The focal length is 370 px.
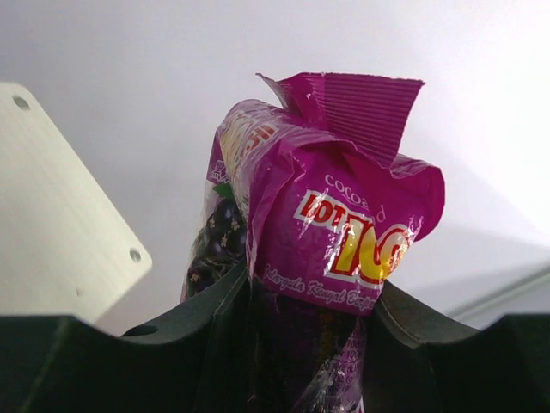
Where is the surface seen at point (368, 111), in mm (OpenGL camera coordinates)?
(25, 25, -97)

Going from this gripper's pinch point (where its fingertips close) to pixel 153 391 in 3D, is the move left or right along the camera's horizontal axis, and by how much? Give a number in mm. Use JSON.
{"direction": "left", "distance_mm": 30}

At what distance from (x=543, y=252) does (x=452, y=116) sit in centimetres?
52.0

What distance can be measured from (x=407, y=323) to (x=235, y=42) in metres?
0.38

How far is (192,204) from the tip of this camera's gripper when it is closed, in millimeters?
394

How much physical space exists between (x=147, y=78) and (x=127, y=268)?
19.6 centimetres

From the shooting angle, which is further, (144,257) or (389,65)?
(389,65)

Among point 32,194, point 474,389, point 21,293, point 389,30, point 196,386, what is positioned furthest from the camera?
point 389,30

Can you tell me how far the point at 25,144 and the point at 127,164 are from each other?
150 mm

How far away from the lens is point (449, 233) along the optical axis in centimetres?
68.3

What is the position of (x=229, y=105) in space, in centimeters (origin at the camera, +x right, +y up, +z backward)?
(-5.0, 11.6, -43.3)

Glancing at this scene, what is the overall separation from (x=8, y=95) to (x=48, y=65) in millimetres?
65

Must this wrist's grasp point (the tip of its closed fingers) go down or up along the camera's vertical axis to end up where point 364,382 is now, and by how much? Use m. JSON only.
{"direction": "down", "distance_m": 0.026}

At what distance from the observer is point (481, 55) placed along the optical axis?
0.45m

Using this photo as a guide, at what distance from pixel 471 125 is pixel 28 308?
21.91 inches

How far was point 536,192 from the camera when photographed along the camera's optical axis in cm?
65.2

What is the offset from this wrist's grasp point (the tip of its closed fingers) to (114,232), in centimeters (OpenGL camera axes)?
(-15.8, -0.4, -20.3)

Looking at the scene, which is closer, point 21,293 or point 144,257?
point 21,293

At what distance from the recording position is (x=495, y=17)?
0.42 meters

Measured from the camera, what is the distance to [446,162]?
1.838 ft

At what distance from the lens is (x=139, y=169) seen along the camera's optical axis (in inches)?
18.51

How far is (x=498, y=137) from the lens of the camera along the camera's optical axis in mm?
547

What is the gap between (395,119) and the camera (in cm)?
9.2

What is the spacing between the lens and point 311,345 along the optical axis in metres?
0.09

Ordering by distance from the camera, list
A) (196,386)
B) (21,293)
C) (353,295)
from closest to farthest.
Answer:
(196,386) → (353,295) → (21,293)

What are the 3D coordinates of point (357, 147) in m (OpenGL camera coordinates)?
(0.023, 0.016, -0.099)

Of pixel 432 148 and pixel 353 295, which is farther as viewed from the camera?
pixel 432 148
